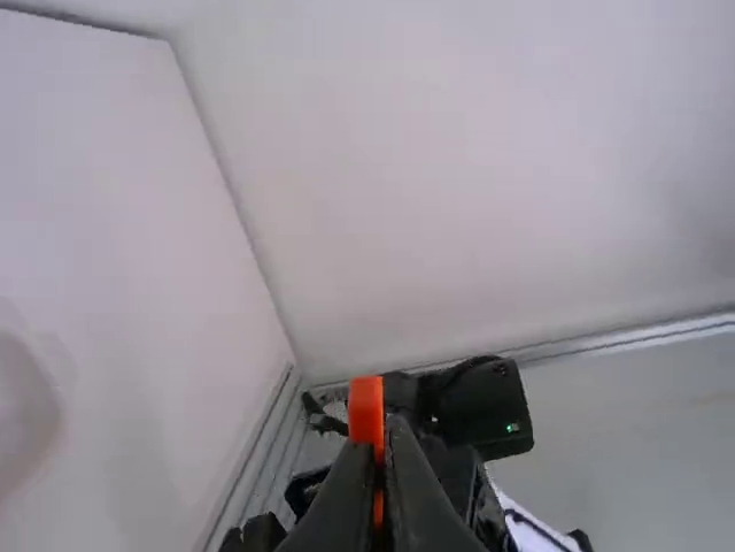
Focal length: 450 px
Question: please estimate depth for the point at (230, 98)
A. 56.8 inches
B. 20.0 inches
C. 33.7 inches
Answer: C

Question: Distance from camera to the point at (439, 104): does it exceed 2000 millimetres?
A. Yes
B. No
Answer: B

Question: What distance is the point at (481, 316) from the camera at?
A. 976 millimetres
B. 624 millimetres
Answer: A

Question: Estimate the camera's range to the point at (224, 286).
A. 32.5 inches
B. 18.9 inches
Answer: A

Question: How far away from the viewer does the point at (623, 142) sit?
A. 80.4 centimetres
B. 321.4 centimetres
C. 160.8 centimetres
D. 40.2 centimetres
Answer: A

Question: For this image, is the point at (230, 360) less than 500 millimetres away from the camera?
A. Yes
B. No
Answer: B

